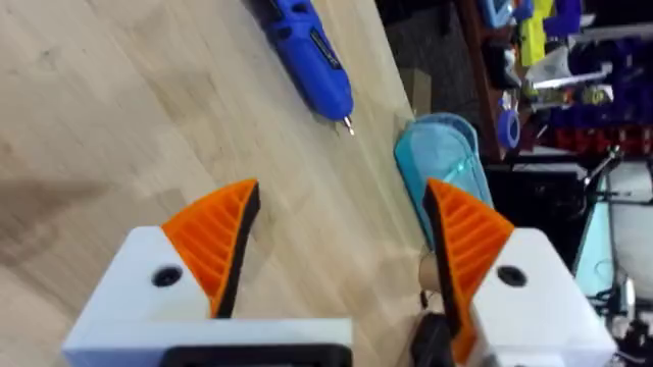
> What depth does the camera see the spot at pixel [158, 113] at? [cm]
14.2 centimeters
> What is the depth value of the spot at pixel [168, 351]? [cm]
9.1 centimeters
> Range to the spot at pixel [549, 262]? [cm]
12.2 centimeters
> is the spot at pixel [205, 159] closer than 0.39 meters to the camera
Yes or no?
yes
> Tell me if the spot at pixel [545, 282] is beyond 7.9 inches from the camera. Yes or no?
no
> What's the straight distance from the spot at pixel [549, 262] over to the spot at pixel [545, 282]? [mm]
11 millimeters
